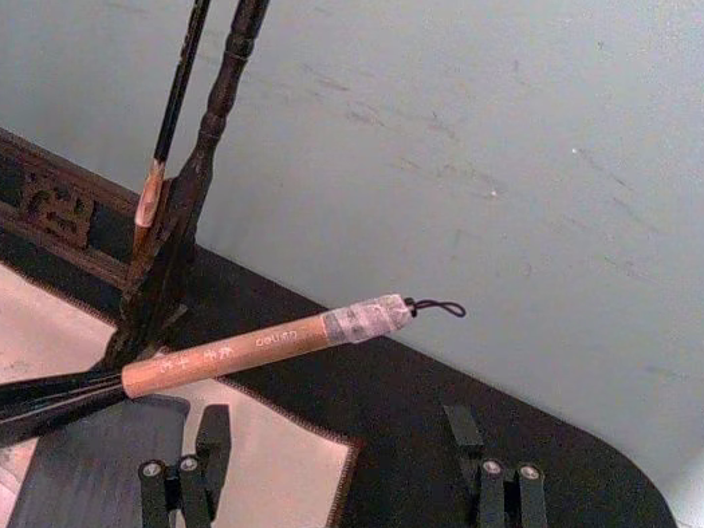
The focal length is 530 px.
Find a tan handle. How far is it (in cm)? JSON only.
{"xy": [373, 318], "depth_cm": 20.2}
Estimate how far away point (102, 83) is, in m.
0.475
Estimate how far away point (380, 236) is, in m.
0.454
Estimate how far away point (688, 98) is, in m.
0.357
